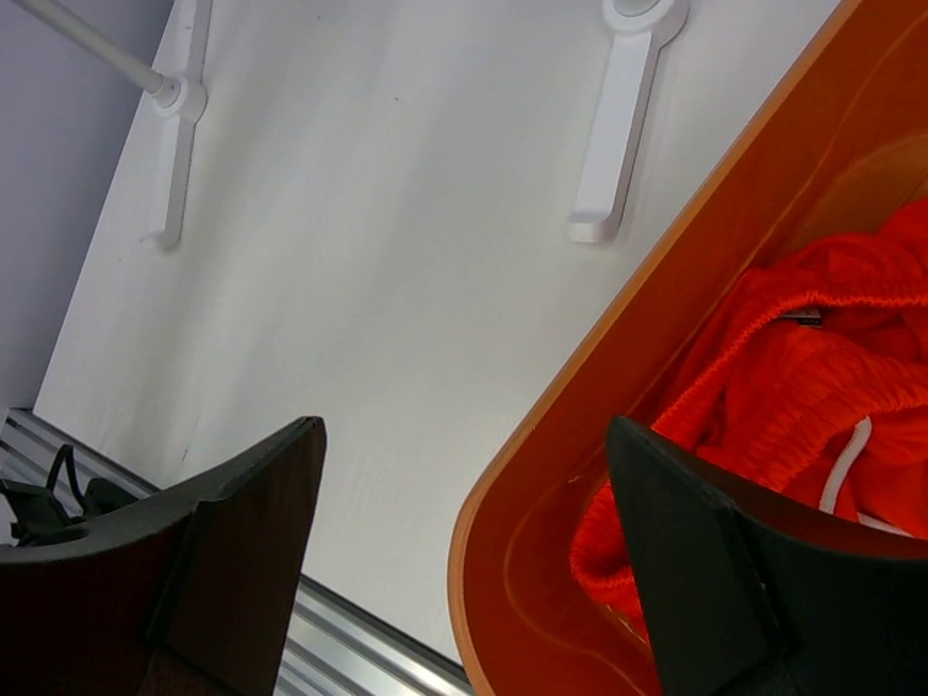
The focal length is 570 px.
Query: What forward advance puts the fingertips level with the shorts at (x=812, y=364)? A rough figure will do.
Result: 7 cm.
Query: Test item: indicate whether the shorts at (x=812, y=364) is located left or right of the gripper.
Result: Right.
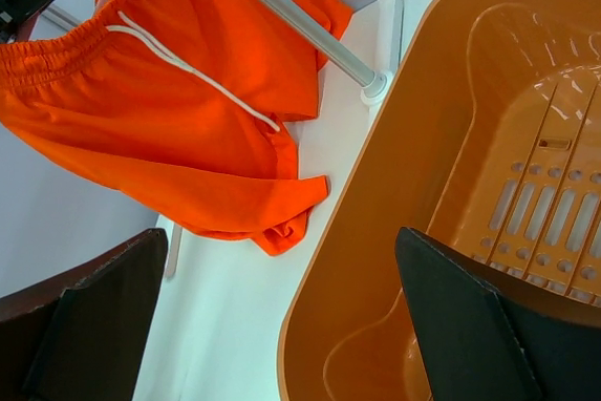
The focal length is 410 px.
Query: What forward advance puts the fingertips level with the shorts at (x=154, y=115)? A rough figure will do.
Result: 31 cm.
Query: Test item: indicate whether the shorts is located left or right of the gripper.
Result: Left.
